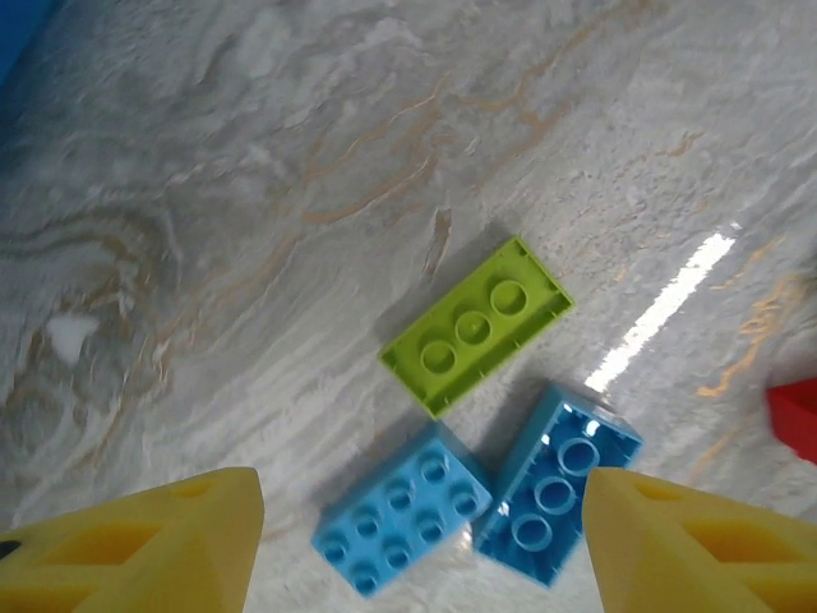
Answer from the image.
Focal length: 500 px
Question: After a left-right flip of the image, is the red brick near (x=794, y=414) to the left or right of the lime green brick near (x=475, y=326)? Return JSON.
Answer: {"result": "left"}

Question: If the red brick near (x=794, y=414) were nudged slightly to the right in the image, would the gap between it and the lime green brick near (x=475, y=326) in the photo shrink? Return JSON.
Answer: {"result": "no"}

